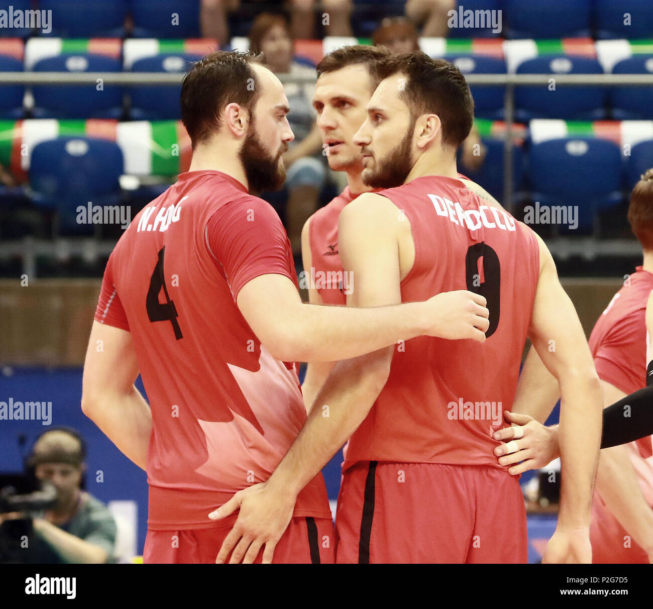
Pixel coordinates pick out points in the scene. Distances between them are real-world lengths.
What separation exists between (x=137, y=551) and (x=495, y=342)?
2.76 m

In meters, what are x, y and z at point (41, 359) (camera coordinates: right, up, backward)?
(-1.45, -0.28, -4.51)

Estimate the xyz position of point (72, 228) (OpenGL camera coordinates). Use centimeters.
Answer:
(-135, 40, -470)

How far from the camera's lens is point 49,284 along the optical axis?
15.0ft

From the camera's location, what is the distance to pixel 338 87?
10.1 feet

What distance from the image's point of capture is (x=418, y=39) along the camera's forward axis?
593 cm

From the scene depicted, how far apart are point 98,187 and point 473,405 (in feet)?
10.6

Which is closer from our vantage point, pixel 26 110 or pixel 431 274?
pixel 431 274

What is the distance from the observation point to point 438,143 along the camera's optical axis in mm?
2188

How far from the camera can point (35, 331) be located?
178 inches

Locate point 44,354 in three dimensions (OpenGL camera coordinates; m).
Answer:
(-1.44, -0.26, -4.51)

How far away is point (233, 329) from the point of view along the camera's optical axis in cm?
202

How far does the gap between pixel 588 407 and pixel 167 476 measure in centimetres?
101

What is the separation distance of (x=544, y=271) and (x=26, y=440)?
3.01 m

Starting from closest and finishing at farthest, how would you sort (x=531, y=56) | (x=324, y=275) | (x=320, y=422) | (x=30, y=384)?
(x=320, y=422)
(x=324, y=275)
(x=30, y=384)
(x=531, y=56)

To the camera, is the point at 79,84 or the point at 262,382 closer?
the point at 262,382

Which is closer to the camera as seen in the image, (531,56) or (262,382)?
(262,382)

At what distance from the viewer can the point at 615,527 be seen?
115 inches

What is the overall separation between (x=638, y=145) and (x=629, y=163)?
0.15 m

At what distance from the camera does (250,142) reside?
7.20 ft

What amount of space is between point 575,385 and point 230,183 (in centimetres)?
96

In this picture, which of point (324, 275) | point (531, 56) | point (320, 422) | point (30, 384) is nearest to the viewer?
point (320, 422)

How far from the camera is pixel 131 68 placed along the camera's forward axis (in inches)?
235
